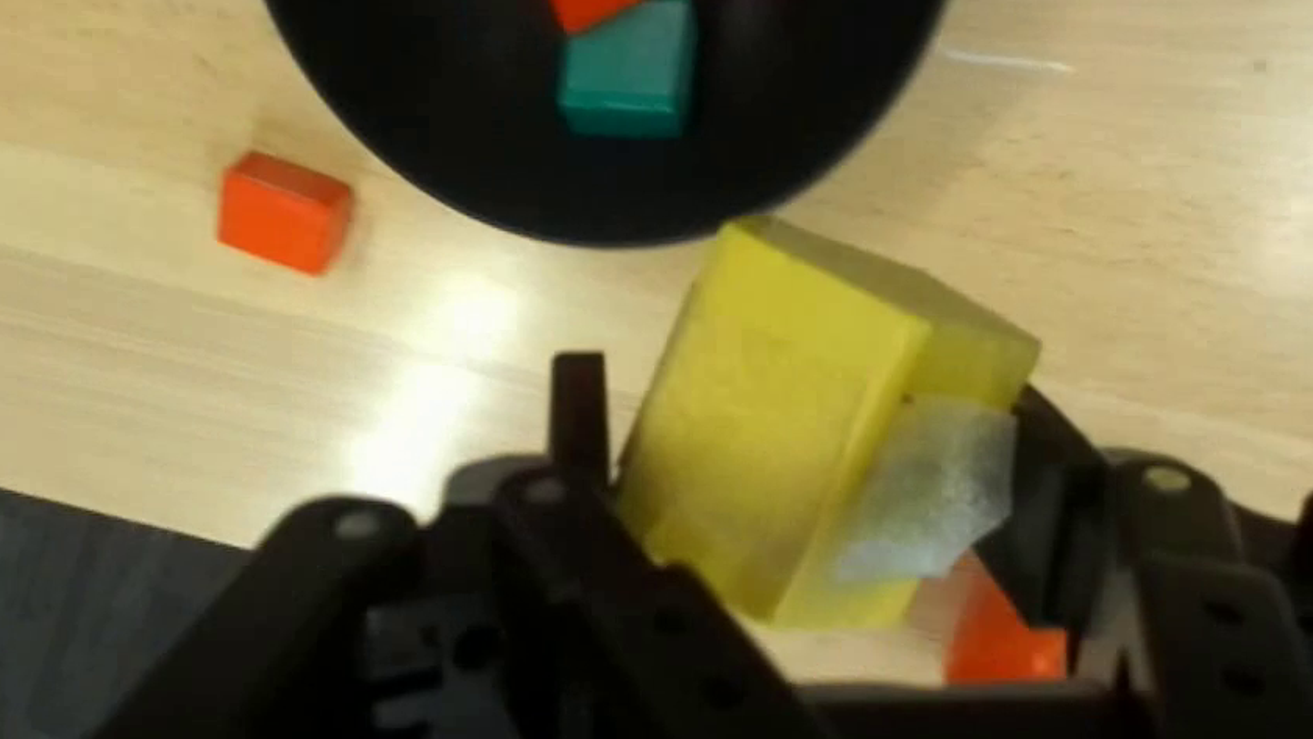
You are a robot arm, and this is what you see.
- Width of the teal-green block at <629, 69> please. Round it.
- Approx. 4 centimeters
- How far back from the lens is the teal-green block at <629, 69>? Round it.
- Approx. 31 centimeters
